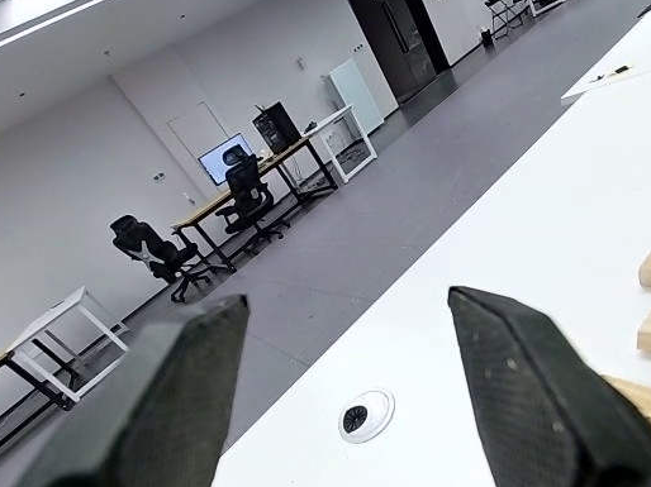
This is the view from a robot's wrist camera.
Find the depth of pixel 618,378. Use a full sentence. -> The distance between the lens and pixel 618,378 is 240 millimeters.
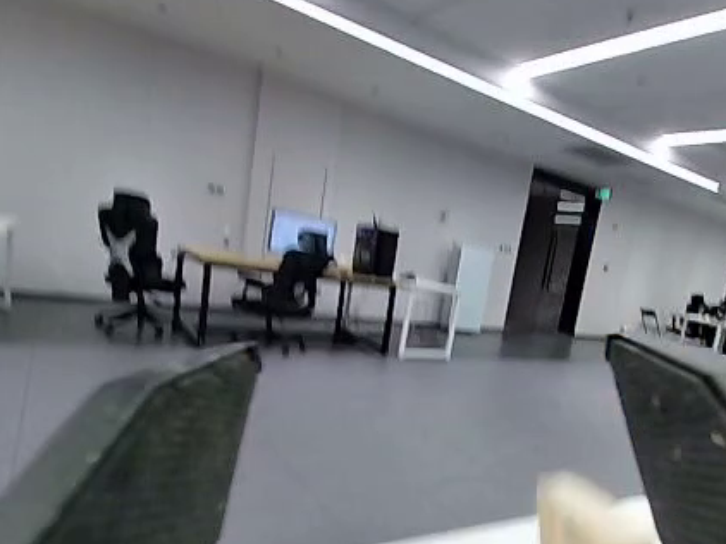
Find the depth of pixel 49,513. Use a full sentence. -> The distance between the lens and pixel 49,513 is 51 millimeters.
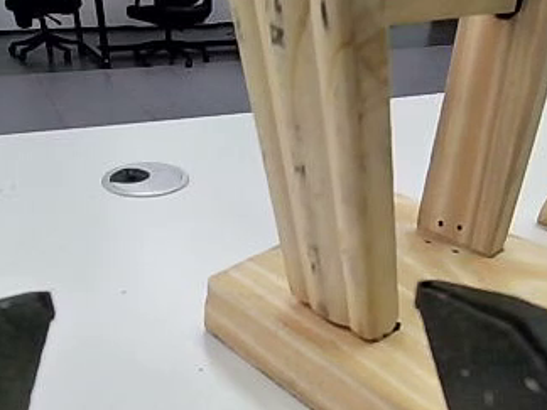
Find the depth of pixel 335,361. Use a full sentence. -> The distance between the lens and pixel 335,361 is 174 millimeters.
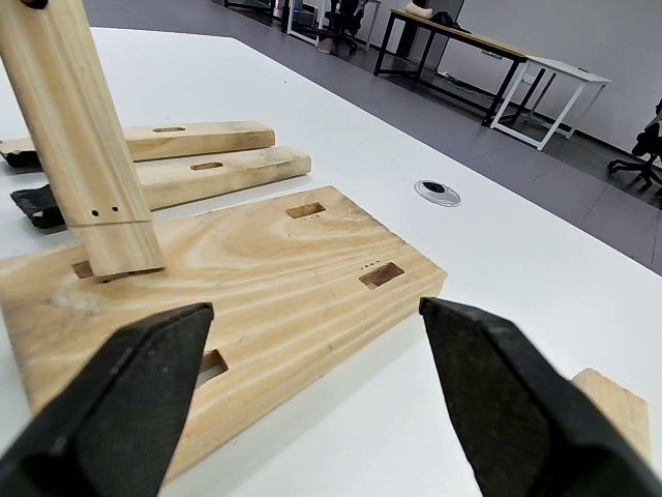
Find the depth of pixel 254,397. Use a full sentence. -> The distance between the lens and pixel 254,397 is 144 millimeters.
